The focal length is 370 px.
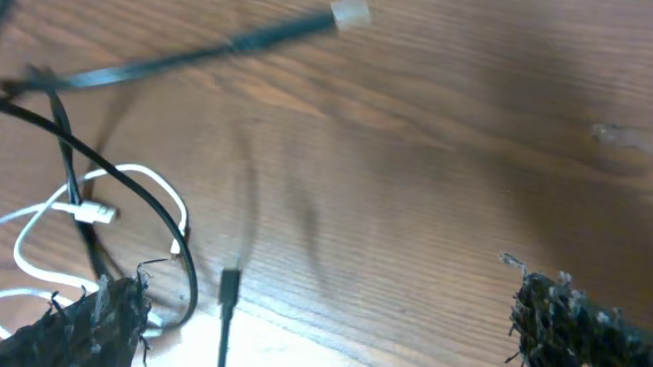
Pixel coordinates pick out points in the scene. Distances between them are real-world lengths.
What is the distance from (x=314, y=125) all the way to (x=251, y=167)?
0.200ft

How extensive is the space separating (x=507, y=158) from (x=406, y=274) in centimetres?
12.1

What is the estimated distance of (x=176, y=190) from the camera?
11.77 inches

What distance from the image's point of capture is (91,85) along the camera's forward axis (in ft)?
1.044

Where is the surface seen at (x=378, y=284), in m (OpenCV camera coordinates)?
(0.039, 0.076, 0.280)

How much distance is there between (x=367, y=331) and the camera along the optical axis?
27.4 cm

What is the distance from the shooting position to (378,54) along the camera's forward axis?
1.022ft

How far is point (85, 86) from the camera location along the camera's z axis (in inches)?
12.53

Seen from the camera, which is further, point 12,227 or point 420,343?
point 12,227

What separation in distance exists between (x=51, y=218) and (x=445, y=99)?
0.335 meters

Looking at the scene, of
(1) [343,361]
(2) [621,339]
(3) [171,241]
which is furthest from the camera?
(3) [171,241]

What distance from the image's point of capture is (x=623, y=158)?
28.8 cm

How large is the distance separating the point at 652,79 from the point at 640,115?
0.032m

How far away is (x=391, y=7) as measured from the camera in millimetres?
318

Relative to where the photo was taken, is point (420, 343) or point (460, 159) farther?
point (460, 159)

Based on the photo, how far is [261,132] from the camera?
304 mm

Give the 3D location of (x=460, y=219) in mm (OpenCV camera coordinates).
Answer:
(102, 27, 286)

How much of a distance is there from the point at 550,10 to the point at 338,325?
1.013ft

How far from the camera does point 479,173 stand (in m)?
0.291

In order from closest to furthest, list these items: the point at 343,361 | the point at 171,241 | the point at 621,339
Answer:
1. the point at 621,339
2. the point at 343,361
3. the point at 171,241

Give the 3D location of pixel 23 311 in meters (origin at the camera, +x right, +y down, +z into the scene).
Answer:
(-0.238, 0.100, 0.289)

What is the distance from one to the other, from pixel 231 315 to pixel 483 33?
0.304m

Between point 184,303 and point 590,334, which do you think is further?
point 184,303
